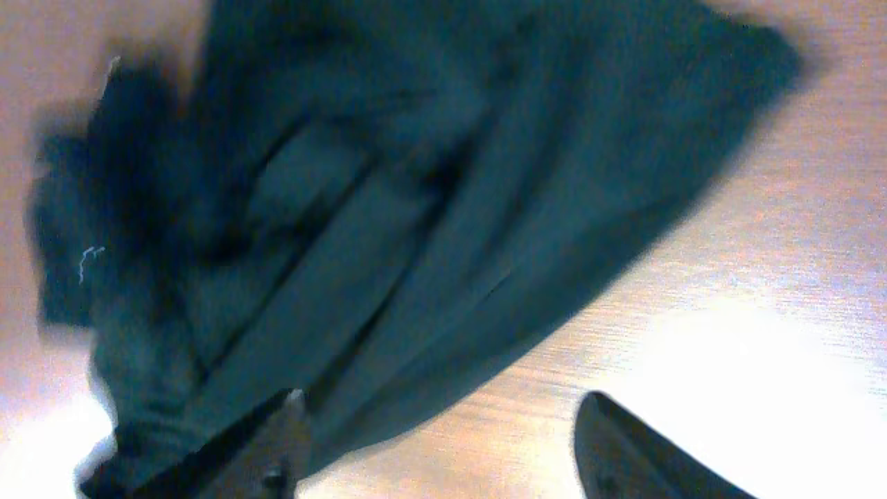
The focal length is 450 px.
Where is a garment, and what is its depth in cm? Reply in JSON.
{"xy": [426, 160], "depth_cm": 24.7}
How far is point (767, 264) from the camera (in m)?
0.226
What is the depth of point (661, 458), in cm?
6.4
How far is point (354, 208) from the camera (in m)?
0.251
